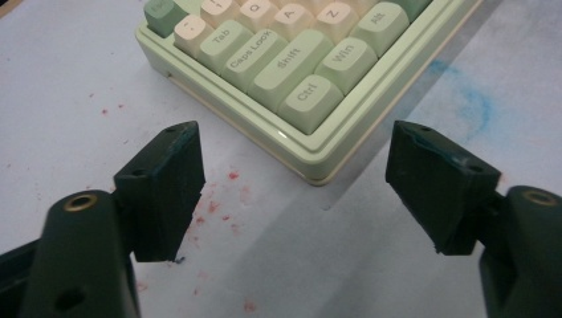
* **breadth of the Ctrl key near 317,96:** 2.2cm
